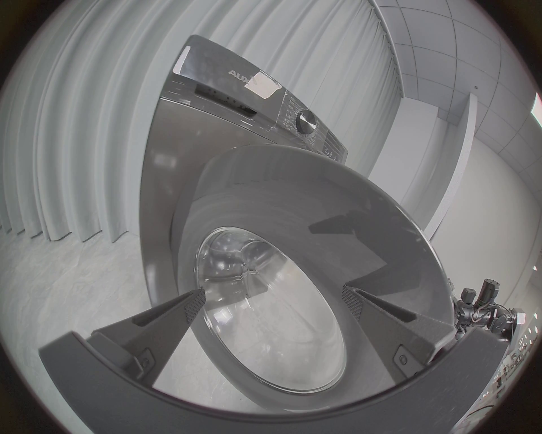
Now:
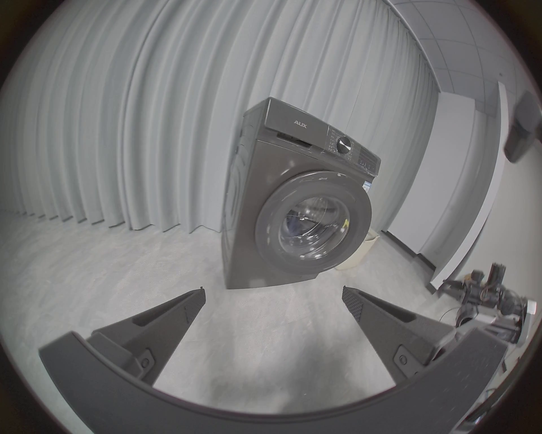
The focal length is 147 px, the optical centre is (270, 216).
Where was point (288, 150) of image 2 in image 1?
[215, 117]
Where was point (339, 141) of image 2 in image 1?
[299, 116]
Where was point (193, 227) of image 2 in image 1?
[117, 234]
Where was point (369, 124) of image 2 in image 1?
[329, 118]
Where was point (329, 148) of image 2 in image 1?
[284, 123]
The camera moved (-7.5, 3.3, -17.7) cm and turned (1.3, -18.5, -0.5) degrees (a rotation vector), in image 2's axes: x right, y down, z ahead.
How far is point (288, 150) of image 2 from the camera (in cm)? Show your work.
In image 1: (215, 117)
Lens distortion: too large to triangulate
Estimated depth ≈ 41.3 cm
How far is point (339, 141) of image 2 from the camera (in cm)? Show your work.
In image 1: (299, 116)
Lens distortion: too large to triangulate
Estimated depth ≈ 43.6 cm
